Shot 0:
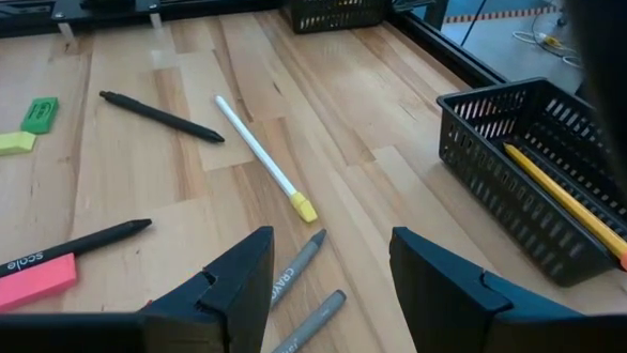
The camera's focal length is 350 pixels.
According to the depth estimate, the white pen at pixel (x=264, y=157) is 279 millimeters from the camera.
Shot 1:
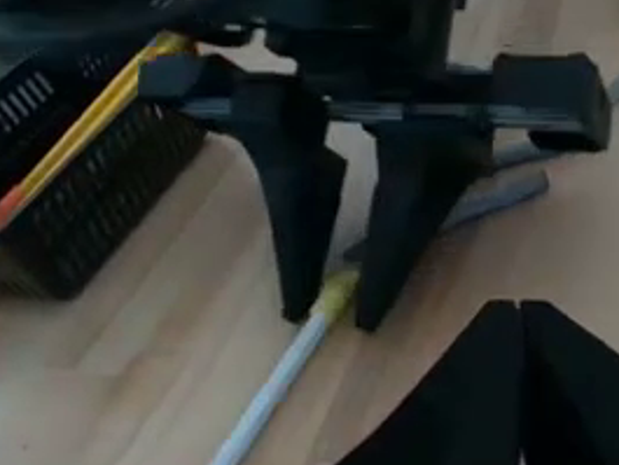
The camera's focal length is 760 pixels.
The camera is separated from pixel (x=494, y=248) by 288 millimeters.
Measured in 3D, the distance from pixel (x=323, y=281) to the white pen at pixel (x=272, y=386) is 49 millimeters.
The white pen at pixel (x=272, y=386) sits 273 millimeters from the camera.
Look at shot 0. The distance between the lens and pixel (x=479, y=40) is 2507 millimeters.
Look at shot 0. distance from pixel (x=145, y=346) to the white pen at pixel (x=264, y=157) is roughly 246 millimeters
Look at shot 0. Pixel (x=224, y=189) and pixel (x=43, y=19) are 374 millimeters apart.
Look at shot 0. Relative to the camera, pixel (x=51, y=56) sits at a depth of 391 millimeters.
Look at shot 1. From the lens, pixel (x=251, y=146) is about 290 millimeters away.
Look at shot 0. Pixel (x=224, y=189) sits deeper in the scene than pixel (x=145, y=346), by 226 millimeters.
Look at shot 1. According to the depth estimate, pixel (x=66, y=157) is 335 millimeters from the camera.
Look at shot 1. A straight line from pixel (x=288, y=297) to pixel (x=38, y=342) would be 118 millimeters long.
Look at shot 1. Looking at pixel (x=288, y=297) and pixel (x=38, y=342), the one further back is pixel (x=38, y=342).
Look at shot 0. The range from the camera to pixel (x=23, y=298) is 188 millimeters.
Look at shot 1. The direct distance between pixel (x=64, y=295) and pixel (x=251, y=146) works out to 117 millimeters.
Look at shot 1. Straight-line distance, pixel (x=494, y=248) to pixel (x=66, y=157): 179 millimeters.
